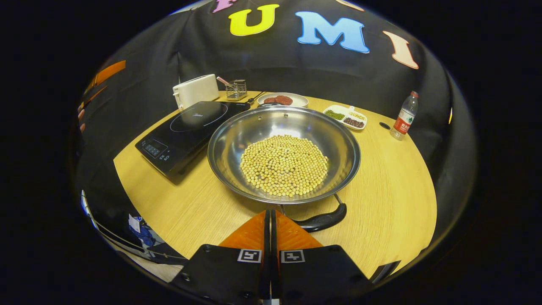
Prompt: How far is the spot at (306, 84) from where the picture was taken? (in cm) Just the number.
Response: 61.4

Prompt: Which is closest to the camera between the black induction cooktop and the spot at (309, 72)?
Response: black induction cooktop

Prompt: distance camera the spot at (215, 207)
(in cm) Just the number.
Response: 20.8

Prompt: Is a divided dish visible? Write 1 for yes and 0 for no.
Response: 1

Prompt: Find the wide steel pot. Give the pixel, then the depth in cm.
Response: (283, 123), 33.2 cm

